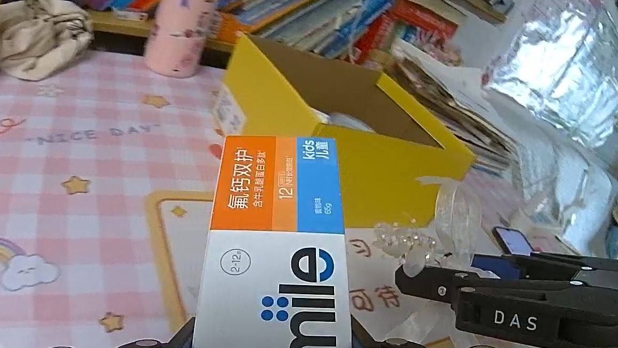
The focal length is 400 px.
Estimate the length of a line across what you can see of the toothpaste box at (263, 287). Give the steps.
Physical size ≈ 5.0 cm
Opposite edges: (200, 287), (347, 287)
Size in pixels = 347 − 200 = 147 px
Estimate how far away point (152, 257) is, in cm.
30.8
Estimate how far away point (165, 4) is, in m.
0.493
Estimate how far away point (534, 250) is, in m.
0.597
